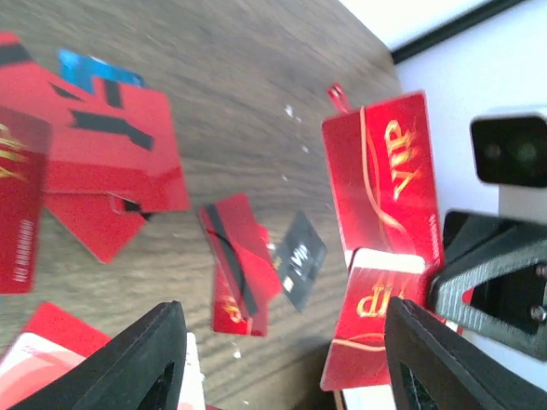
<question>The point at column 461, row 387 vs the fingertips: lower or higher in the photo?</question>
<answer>lower</answer>
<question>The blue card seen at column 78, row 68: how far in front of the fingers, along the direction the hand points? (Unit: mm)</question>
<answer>151 millimetres</answer>
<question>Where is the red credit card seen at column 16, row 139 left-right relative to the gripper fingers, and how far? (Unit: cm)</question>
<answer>left 13 centimetres</answer>
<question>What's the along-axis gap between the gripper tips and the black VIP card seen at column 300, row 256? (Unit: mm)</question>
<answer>205 millimetres</answer>
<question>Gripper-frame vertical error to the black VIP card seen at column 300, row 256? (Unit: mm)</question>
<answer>down 123 millimetres</answer>
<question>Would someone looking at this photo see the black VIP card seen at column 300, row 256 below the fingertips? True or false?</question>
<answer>false</answer>
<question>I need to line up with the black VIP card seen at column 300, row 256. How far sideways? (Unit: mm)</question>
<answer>right 14 millimetres</answer>
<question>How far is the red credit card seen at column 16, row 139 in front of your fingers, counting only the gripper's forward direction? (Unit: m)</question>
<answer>0.09 metres</answer>
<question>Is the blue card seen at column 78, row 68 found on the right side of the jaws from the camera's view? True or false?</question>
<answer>false</answer>
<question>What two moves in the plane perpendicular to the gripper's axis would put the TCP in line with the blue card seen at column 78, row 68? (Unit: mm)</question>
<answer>left 122 millimetres, up 47 millimetres</answer>
